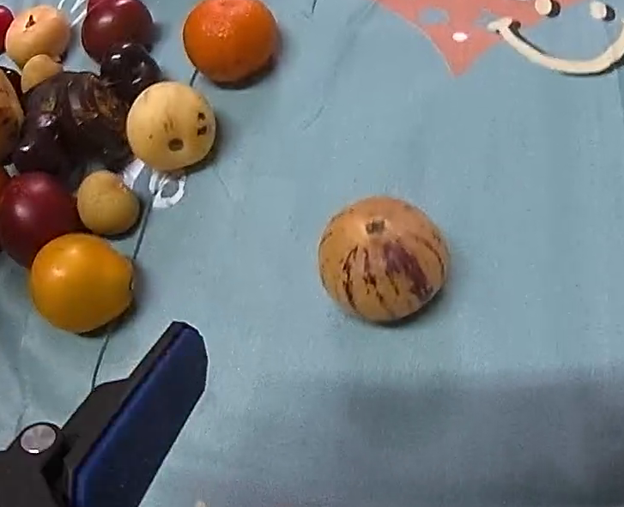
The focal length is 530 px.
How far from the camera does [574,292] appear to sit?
0.168 m

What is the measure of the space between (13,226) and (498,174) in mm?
200

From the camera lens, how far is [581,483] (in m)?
0.141

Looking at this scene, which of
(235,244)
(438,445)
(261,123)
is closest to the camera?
(438,445)

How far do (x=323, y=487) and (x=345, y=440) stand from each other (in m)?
0.018

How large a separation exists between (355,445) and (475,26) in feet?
0.637

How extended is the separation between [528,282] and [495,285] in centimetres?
1.2

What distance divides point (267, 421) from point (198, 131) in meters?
0.116

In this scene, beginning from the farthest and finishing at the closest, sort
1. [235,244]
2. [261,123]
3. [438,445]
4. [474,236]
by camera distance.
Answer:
[261,123] > [235,244] > [474,236] > [438,445]

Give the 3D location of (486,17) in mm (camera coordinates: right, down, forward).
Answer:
(83, -115, 229)

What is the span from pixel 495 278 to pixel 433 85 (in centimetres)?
9.3

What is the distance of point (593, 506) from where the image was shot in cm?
13.6

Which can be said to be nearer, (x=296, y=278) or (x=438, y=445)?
(x=438, y=445)

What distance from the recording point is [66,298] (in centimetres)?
18.1

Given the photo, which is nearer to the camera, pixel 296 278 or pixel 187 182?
pixel 296 278

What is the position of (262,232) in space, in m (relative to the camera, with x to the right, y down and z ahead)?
(-0.020, -0.008, 0.207)

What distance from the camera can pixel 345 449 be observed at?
0.166m

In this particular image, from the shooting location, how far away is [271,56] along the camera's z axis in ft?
0.801

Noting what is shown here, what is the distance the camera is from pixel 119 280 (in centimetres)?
19.1

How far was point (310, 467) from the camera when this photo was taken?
0.544 ft

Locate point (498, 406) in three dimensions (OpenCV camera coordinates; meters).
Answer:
(0.058, 0.051, 0.160)

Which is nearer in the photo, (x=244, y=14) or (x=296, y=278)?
(x=296, y=278)

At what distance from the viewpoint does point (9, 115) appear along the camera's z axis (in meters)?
0.210
